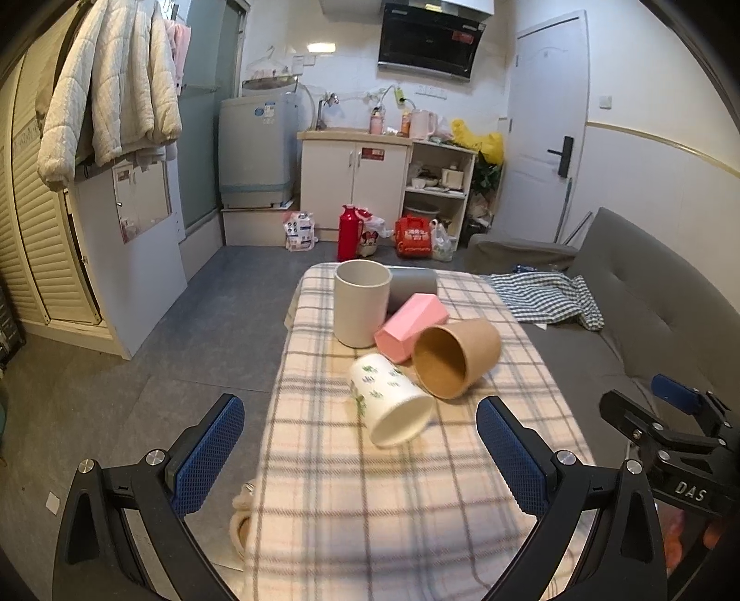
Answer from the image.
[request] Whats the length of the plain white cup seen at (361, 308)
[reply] 119 millimeters
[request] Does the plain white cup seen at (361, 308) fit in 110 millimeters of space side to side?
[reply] yes
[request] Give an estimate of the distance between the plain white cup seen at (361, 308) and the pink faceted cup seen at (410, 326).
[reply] 65 millimeters
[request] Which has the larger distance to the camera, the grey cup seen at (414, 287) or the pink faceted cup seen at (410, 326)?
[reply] the grey cup
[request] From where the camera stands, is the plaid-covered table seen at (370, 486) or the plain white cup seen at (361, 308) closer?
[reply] the plaid-covered table
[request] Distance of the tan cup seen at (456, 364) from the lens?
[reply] 363 millimeters
